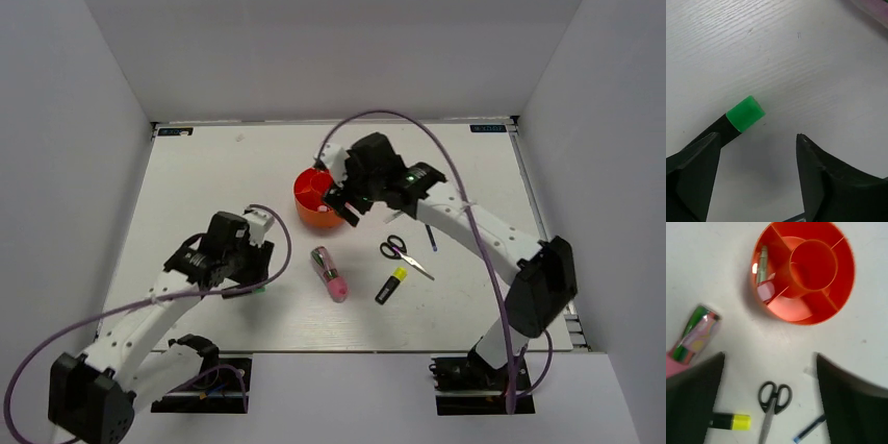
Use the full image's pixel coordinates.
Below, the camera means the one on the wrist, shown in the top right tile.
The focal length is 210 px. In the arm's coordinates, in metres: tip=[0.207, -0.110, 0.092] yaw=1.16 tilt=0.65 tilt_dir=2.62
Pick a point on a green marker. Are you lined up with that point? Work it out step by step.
Green marker: at (745, 113)
Spot straight below the gripper: (754, 114)
Offset right in the image ≈ -0.010 m
Offset up in the image ≈ 0.000 m
Image right, in the arm's axes = (cos(yaw), sin(yaw)) = (cos(1.16), sin(1.16)) = (0.399, 0.917)
Image up, in the arm's axes = (-sin(yaw), cos(yaw)) = (-0.917, 0.399)
Move = offset right × image right + offset up × image up = -0.010 × (0.399, 0.917) + 0.000 × (-0.917, 0.399) = (-0.004, -0.009) m
New position = tip + move = (0.207, -0.110) + (-0.004, -0.009) = (0.203, -0.119) m
Length of the move = √((-0.004)² + (-0.009)²) = 0.010 m
Lined up (within 0.02 m)? 0.010 < 0.02, so yes
